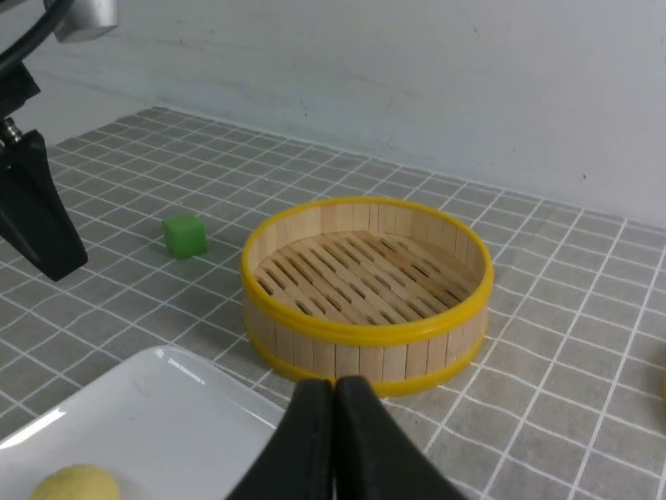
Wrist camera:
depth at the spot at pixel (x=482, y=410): 49.2 cm
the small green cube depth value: 66.3 cm
